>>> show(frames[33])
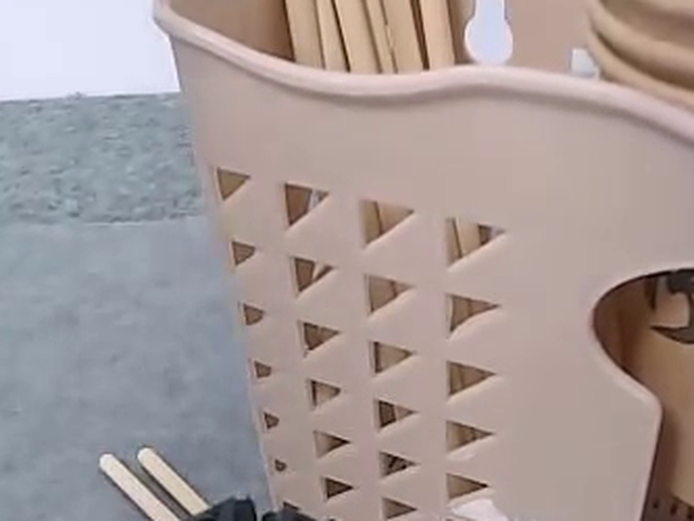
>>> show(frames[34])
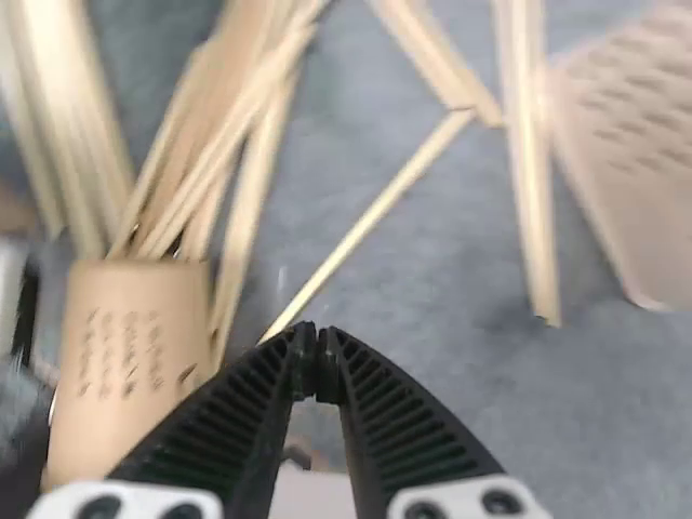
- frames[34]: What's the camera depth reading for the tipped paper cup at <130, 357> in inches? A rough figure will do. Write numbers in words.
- seven inches
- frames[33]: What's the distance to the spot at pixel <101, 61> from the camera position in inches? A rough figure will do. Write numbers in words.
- nineteen inches
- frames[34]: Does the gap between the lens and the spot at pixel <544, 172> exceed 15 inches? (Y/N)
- N
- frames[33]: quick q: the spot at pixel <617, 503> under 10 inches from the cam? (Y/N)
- Y
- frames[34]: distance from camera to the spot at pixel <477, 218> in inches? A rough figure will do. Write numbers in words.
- ten inches
